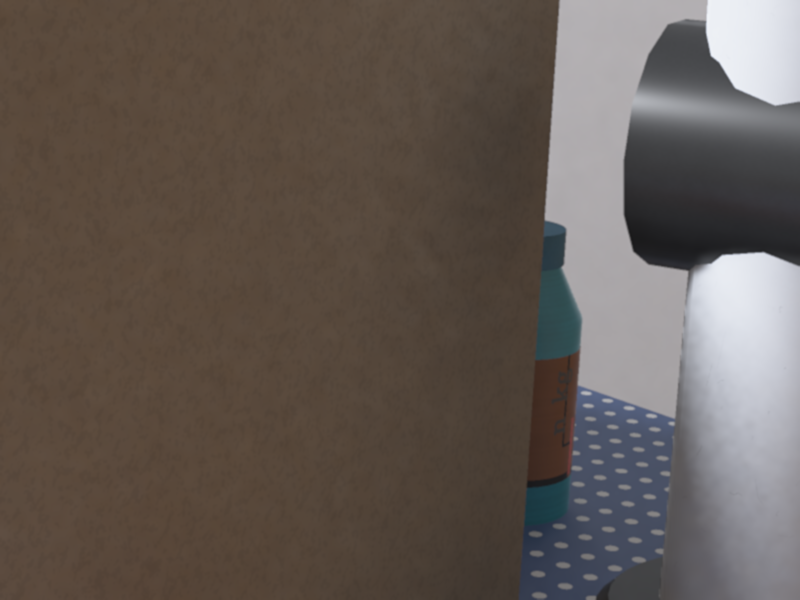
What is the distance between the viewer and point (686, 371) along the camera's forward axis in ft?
1.719

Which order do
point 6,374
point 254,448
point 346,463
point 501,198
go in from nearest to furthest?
point 6,374, point 254,448, point 346,463, point 501,198

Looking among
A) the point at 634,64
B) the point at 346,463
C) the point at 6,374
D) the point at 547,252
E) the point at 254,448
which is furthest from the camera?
the point at 634,64

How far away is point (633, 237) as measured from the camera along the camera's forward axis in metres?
0.514

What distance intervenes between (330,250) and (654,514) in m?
0.273

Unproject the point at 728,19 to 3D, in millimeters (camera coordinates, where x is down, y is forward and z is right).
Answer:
(-73, 489, 86)

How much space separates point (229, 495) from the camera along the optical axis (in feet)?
1.526

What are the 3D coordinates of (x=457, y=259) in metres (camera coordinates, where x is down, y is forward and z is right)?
(-0.012, 0.544, 0.017)

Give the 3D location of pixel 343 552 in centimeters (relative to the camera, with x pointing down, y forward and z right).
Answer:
(7.0, 51.8, -1.6)

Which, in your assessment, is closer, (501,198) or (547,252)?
(501,198)

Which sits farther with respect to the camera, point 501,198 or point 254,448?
point 501,198

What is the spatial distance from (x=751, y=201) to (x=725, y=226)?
1.1 centimetres

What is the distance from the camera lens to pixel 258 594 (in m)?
0.485

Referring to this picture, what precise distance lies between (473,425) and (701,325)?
0.290ft

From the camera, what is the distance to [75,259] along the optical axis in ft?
1.309

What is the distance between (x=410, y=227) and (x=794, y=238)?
0.104 m

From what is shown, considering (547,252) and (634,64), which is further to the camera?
(634,64)

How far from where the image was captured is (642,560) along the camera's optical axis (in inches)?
26.38

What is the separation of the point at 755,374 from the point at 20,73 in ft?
0.739

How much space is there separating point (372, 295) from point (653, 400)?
2.855 metres

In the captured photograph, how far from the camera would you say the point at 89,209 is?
1.312 ft

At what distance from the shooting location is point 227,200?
442 mm

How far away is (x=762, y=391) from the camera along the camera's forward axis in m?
0.506
